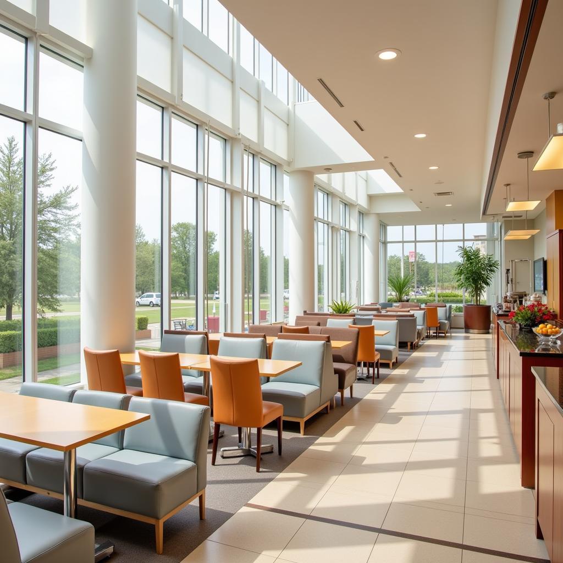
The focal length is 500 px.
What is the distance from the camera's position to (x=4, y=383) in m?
4.83

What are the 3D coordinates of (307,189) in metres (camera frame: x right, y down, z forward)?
(0.57, -2.04, 11.05)

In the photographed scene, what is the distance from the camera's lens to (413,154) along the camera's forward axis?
9.10 metres

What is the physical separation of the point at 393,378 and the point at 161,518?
6028 millimetres

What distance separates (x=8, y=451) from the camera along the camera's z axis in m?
3.41

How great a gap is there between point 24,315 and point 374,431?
3828mm

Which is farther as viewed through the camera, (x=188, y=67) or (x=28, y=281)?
(x=188, y=67)

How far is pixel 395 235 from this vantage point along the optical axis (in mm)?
20344

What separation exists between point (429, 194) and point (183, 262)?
8.19 metres

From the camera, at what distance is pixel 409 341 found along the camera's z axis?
38.1 ft

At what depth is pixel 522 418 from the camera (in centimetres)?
383

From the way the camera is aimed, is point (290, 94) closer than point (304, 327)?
No

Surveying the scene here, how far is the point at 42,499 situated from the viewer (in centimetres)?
353

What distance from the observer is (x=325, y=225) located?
13852 mm

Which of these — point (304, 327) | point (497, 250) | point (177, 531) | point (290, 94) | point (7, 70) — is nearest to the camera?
point (177, 531)

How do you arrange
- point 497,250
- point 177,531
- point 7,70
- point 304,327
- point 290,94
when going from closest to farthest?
1. point 177,531
2. point 7,70
3. point 304,327
4. point 290,94
5. point 497,250

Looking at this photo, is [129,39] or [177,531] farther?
[129,39]

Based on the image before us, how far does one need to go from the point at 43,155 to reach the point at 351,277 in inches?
466

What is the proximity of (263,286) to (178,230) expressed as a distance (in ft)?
10.2

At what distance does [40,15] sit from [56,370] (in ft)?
12.3

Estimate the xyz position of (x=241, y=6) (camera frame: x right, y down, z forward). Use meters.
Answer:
(-0.34, -2.36, 4.24)

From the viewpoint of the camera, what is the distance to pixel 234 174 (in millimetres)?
9062

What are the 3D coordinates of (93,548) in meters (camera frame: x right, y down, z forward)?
(-0.93, 1.32, 2.44)
